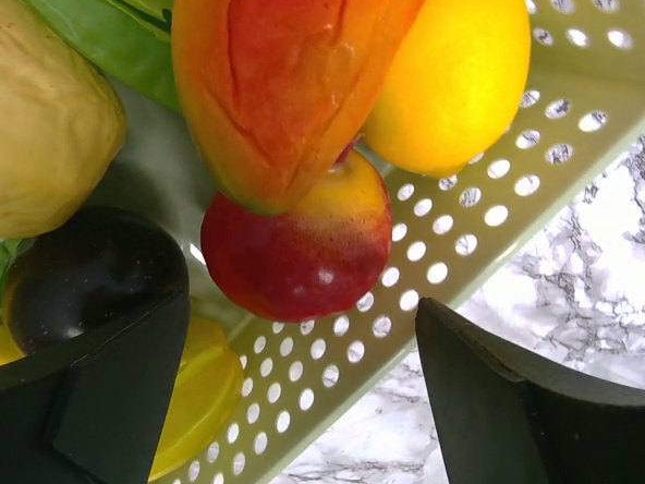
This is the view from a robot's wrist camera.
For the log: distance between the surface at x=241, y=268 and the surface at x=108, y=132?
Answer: About 5.8cm.
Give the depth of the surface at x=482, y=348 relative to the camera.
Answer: About 9.6cm.
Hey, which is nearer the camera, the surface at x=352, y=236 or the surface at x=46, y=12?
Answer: The surface at x=46, y=12.
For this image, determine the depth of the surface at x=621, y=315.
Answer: About 34.4cm.
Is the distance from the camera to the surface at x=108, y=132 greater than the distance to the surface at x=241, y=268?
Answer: No.
